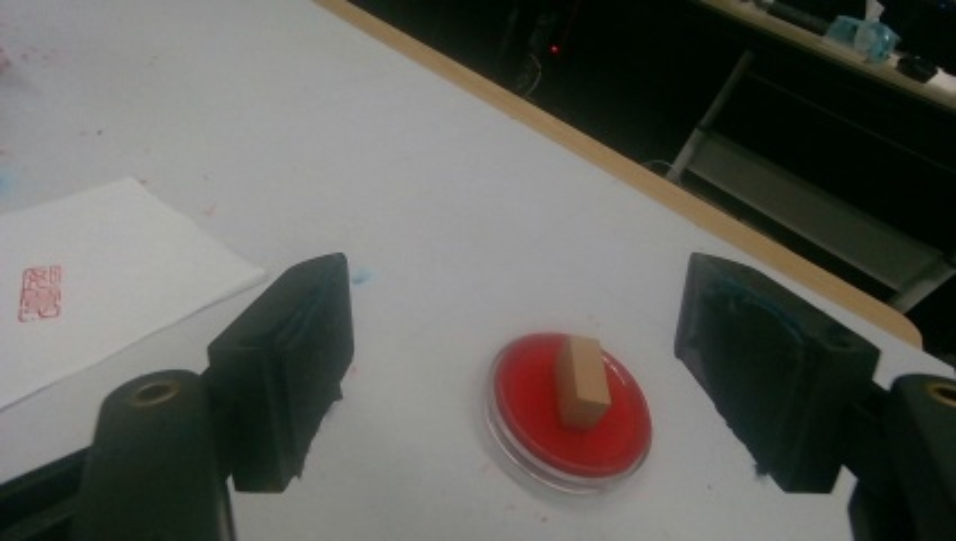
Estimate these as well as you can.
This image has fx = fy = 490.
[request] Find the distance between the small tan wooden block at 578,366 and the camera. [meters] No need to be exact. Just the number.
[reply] 0.21
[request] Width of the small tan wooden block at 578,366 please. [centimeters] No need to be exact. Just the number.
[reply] 2
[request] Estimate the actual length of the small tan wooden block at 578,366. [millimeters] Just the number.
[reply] 40
